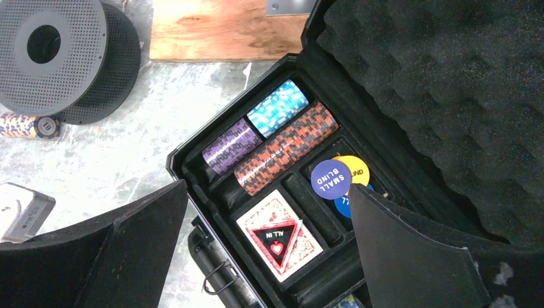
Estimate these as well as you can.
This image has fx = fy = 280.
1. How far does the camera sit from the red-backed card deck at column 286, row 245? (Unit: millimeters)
approximately 327 mm
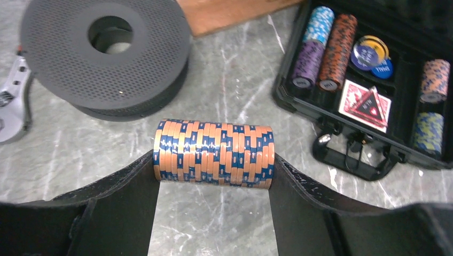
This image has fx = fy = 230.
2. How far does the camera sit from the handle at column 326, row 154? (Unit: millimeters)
approximately 362 mm
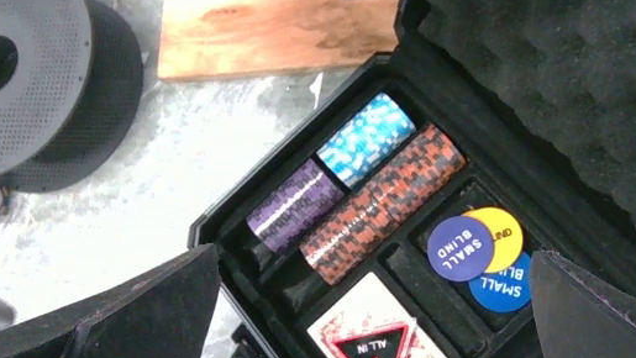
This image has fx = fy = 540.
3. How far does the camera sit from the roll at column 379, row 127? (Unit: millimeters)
approximately 392 mm
